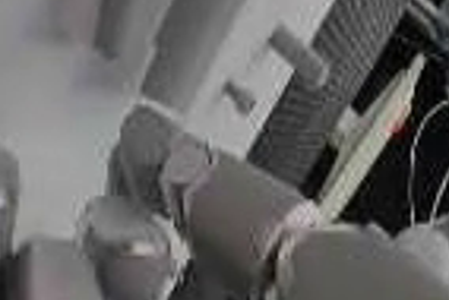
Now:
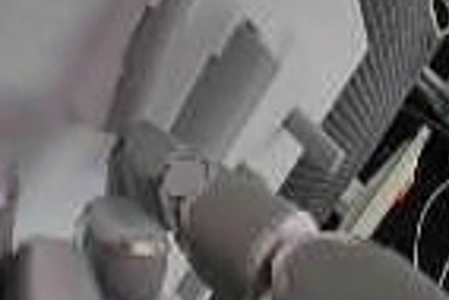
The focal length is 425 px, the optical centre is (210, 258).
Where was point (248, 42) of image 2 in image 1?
out of view
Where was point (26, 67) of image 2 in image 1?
out of view
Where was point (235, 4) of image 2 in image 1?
out of view
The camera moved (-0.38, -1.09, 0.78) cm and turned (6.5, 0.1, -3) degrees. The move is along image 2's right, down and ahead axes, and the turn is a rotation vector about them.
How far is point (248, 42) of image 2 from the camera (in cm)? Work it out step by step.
Match in image 1: out of view, so can't triangulate
Estimated depth ~ 14.7 cm
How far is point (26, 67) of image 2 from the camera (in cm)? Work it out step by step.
Match in image 1: out of view, so can't triangulate
Estimated depth ~ 11.2 cm
